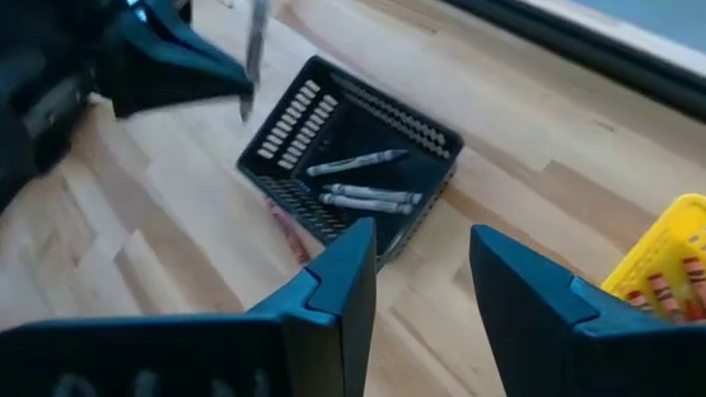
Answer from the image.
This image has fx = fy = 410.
Judged from the camera's view, is the sentence 'the orange-red crayon at (693, 265) is not on the gripper's right' true or false?
=> False.
If a scanner read the photo column by column starting from the right, which would it reach first: the reddish-orange crayon at (300, 252) or the orange-red crayon at (693, 265)?
=> The orange-red crayon.
From the camera's perspective, should a hand pushing the reddish-orange crayon at (300, 252) sideways toward the gripper start on its left or right side?
=> Left.
